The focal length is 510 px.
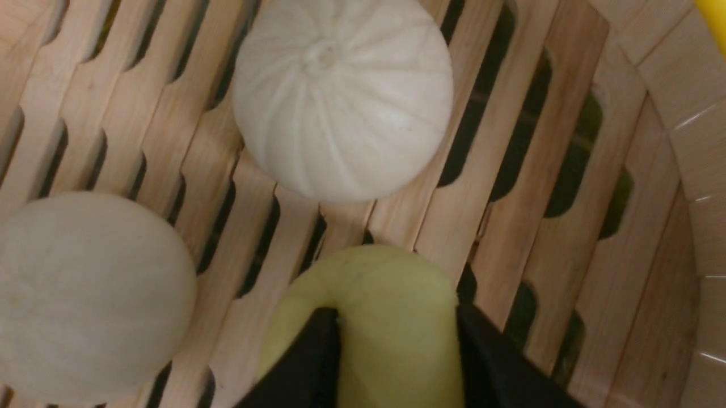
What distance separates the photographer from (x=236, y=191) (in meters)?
0.152

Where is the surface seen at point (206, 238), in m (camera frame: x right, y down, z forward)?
(-0.046, 0.008, 0.152)

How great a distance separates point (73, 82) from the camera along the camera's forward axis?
0.521 feet

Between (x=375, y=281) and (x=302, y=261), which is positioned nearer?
(x=375, y=281)

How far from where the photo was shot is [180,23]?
15.8 cm

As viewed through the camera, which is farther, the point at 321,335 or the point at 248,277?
the point at 248,277

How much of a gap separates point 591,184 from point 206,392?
0.409ft

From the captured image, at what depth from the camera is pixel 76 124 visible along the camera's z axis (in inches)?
6.26

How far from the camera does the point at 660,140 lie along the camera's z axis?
142 mm

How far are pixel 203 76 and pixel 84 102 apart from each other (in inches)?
1.52

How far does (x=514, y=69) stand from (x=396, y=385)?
9.5 centimetres

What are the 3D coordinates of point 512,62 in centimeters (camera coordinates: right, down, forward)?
(4.3, -4.3, 14.8)

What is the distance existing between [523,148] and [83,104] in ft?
0.436

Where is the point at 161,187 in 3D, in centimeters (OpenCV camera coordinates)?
(-6.1, -0.7, 15.5)

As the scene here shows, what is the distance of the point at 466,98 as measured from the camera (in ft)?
0.487

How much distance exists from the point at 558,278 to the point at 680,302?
3.3 centimetres

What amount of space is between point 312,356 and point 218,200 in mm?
76

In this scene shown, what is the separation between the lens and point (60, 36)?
0.163 m

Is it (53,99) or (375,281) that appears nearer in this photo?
(375,281)

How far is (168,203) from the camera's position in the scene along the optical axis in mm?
154

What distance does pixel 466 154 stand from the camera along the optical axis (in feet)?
0.488
